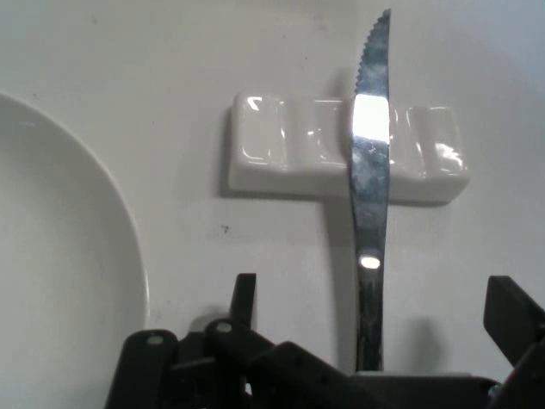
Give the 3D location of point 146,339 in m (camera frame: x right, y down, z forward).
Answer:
(-0.029, 0.031, 0.121)

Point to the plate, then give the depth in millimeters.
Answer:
(59, 281), 212 millimeters

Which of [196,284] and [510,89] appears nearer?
[196,284]

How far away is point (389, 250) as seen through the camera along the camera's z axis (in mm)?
245

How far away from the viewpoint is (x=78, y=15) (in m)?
0.258

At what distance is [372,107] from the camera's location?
23.6 cm

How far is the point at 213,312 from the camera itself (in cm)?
22.2

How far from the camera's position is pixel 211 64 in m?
0.262

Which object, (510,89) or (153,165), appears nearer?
(153,165)

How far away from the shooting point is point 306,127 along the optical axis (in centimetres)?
23.7

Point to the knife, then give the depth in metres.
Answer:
(371, 196), 0.230 metres

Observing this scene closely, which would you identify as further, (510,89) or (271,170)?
(510,89)

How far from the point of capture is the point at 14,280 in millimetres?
211

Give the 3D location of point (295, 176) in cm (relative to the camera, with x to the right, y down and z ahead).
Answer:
(1.0, -1.2, 23.2)

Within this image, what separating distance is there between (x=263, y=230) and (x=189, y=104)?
0.236 feet

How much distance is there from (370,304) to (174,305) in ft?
0.271

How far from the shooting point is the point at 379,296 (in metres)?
0.222

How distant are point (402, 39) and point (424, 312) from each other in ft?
0.486

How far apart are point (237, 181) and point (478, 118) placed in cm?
13.7
